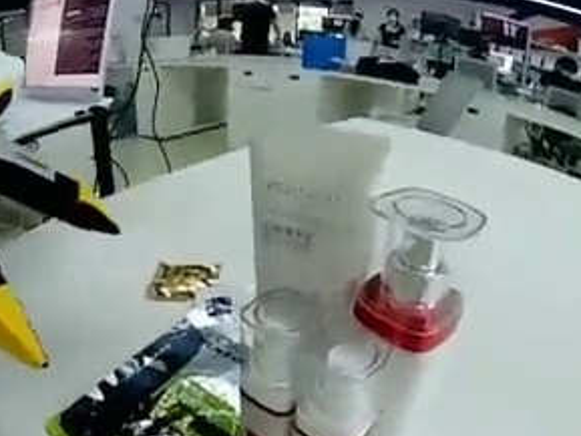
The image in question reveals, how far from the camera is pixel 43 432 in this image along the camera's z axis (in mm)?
218

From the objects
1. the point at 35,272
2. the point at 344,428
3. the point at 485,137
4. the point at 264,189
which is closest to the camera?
the point at 344,428

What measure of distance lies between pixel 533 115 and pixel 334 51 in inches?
52.11

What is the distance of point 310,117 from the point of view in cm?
266.5

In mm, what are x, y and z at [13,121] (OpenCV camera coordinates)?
(-429, -173, 558)

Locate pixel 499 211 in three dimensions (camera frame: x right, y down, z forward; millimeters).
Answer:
(325, -21, 610)

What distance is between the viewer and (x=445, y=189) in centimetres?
67.6

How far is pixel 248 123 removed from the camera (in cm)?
294.9

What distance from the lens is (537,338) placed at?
0.330 meters

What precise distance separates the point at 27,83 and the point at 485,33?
4.810m

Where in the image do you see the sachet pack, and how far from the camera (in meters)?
(163, 418), 0.238 meters

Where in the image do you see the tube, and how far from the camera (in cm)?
[314, 215], 16.7 cm

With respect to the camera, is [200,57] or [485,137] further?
[200,57]

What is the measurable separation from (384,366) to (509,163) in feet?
3.033

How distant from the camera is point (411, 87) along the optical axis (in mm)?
2324

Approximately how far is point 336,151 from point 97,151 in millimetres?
755

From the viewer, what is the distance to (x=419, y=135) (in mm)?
1060

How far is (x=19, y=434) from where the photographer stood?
21.2 cm

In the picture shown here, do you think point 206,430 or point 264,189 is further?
point 206,430
